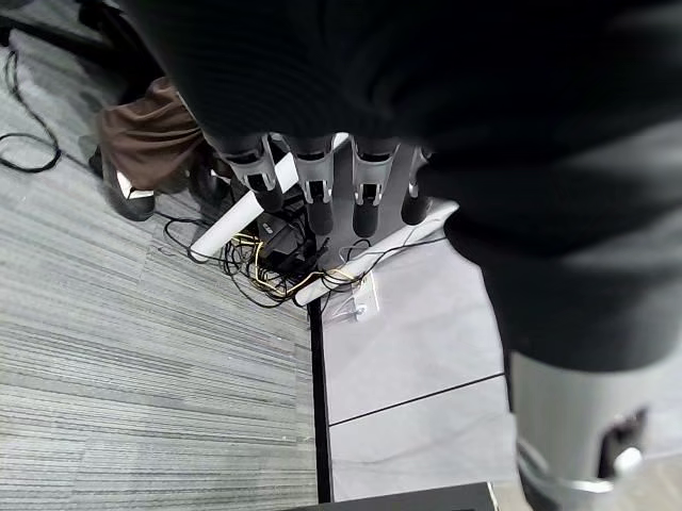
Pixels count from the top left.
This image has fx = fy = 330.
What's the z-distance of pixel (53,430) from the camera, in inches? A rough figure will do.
roughly 19 in
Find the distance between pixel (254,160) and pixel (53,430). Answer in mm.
roughly 593 mm
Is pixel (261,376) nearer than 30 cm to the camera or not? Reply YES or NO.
NO
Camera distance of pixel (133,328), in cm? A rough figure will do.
roughly 62 cm
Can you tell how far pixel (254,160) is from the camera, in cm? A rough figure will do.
roughly 12 cm
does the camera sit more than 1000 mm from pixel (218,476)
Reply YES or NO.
NO
